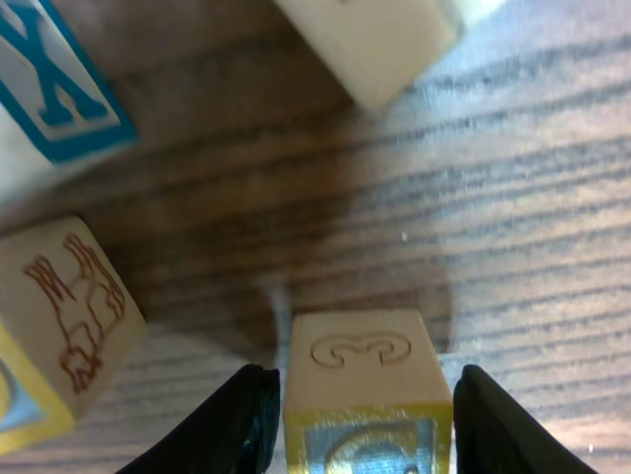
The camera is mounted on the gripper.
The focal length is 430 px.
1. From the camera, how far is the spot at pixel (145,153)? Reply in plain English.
8.8 cm from the camera.
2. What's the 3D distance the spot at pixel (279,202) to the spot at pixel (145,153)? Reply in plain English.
roughly 2.8 cm
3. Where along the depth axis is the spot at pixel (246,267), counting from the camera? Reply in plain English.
About 9.6 cm.
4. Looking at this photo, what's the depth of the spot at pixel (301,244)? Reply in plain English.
It's about 9.3 cm away.
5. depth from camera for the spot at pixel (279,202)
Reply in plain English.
Its depth is about 9.0 cm.
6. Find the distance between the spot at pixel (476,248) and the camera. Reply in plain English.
About 9.3 cm from the camera.
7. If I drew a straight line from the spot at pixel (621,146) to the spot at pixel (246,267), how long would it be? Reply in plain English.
It comes to 8.4 cm.
